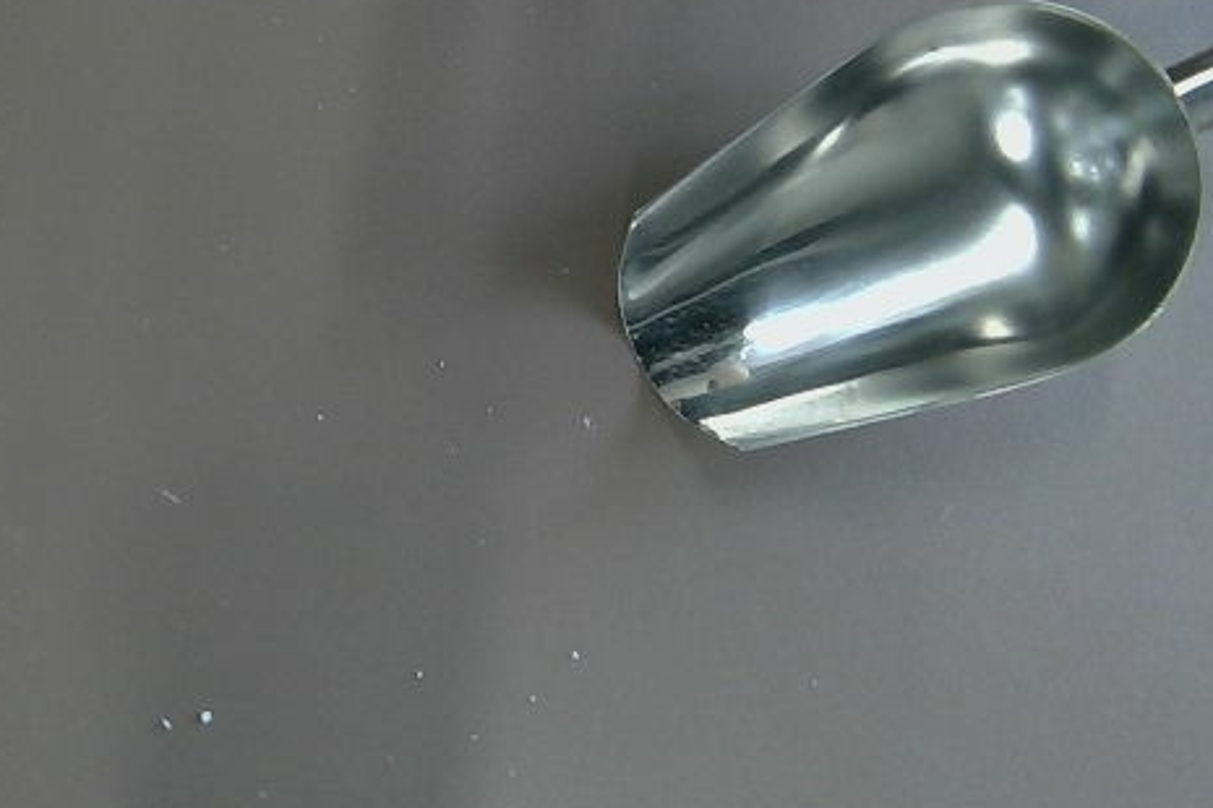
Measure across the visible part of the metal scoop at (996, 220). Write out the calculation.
True size ≈ 10.2 cm
Edge pixels: (944, 13), (1036, 379)
Size in pixels = sqrt((1036 - 944)^2 + (379 - 13)^2) = 377 px
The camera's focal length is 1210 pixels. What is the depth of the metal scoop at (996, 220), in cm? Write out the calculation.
Depth = focal length * true size / size in pixels = 1210 * 10.2 / 377 = 32.7 cm
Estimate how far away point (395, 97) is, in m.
0.353
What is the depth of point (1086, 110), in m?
0.316
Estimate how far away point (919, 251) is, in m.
0.319
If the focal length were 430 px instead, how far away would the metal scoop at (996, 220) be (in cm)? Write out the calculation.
Depth = focal length * true size / size in pixels = 430 * 10.2 / 377 = 11.6 cm
